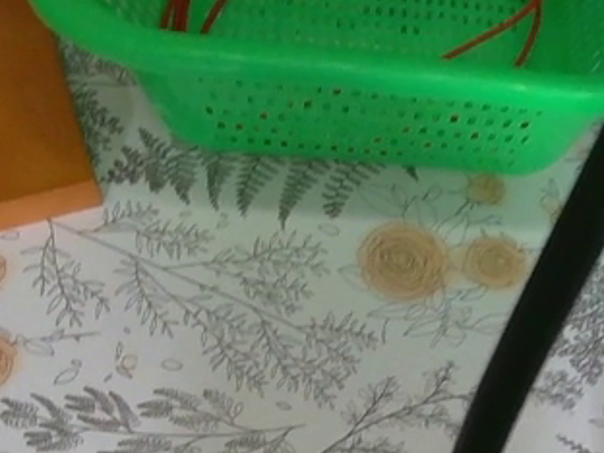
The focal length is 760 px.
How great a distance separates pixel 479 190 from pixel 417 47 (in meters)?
0.090

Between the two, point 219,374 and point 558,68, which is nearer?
point 219,374

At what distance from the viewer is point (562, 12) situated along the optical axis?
39.9 cm

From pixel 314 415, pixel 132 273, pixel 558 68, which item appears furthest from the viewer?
pixel 558 68

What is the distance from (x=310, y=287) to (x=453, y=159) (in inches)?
3.41

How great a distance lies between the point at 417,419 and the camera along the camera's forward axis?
29.3cm

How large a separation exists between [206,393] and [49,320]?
0.071 m

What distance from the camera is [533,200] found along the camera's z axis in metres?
0.351

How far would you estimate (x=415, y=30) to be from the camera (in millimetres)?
405

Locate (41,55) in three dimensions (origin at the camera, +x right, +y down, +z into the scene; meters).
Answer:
(-0.115, -0.076, 0.371)

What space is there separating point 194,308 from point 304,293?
46mm

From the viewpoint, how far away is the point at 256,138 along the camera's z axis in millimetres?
338

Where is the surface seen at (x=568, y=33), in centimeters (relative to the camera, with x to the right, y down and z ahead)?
(13.8, -10.0, 38.8)

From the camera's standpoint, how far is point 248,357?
1.013 ft

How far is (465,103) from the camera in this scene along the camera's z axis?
29.3 cm

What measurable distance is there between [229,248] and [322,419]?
0.087 meters

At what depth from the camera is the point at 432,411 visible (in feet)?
0.968

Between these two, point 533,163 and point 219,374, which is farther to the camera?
point 533,163

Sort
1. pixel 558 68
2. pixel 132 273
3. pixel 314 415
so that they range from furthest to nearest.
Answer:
pixel 558 68 → pixel 132 273 → pixel 314 415

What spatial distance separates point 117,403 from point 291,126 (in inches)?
5.16

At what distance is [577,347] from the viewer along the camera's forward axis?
309mm

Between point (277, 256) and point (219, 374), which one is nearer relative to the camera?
point (219, 374)

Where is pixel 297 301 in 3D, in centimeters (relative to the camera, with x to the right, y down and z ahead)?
(-0.2, 3.2, 32.3)
